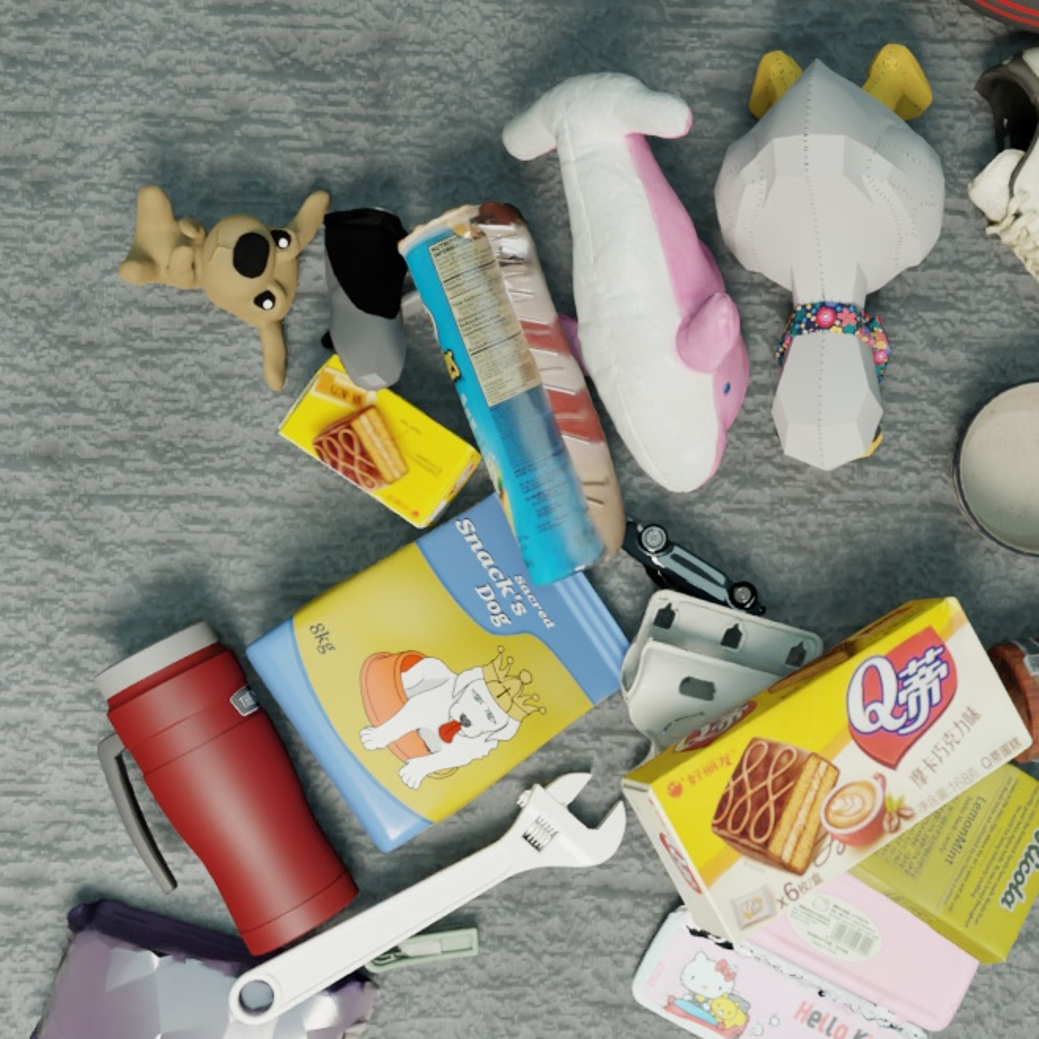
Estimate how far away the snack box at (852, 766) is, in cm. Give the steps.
Edges: (666, 867), (994, 666)
Actual size across the line of sight ≈ 23.4 cm
Apparent size = sqrt((994 - 666)^2 + (867 - 666)^2) = 385 px
Focal length ≈ 1440 px
Depth = focal length * actual size / apparent size = 1440 * 23.4 / 385 = 87.5 cm
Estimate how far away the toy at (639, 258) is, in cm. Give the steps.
Edges: (573, 78), (713, 477)
Actual size across the line of sight ≈ 26.8 cm
Apparent size = sqrt((713 - 573)^2 + (477 - 78)^2) = 423 px
Depth = focal length * actual size / apparent size = 1440 * 26.8 / 423 = 91.2 cm
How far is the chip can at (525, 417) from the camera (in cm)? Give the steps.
Edges: (452, 209), (593, 565)
Actual size across the line of sight ≈ 23.8 cm
Apparent size = sqrt((593 - 452)^2 + (565 - 209)^2) = 383 px
Depth = focal length * actual size / apparent size = 1440 * 23.8 / 383 = 89.5 cm
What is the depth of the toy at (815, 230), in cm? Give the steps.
Edges: (817, 58), (817, 469)
Actual size across the line of sight ≈ 25.4 cm
Apparent size = 469 - 58 = 411 px
Depth = focal length * actual size / apparent size = 1440 * 25.4 / 411 = 89.0 cm
